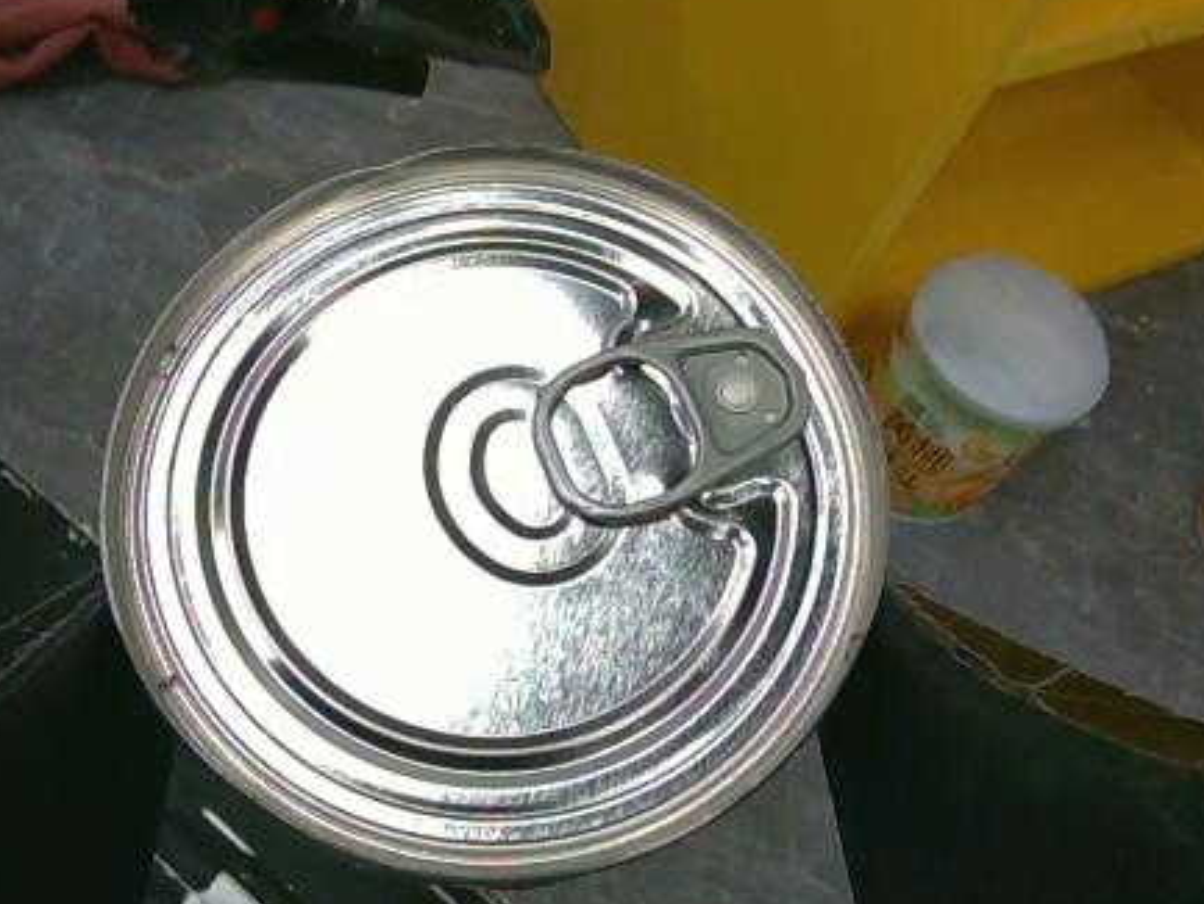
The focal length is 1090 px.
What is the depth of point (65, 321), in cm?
43.3
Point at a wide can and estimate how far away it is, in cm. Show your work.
Location: (496, 496)
Endpoints: (104, 514), (885, 514)
Span in pixels = 885 - 104 = 781 px
True span ≈ 8.2 cm
Depth = focal length × true span / span in pixels = 1090 × 8.2 / 781 = 11.4 cm
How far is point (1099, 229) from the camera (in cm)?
54.2
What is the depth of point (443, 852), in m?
0.10
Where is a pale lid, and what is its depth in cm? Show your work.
Location: (1007, 337)
Endpoints: (928, 274), (1093, 403)
Span in pixels = √((1093 - 928)² + (403 - 274)²) = 209 px
True span ≈ 7.3 cm
Depth = focal length × true span / span in pixels = 1090 × 7.3 / 209 = 38.1 cm
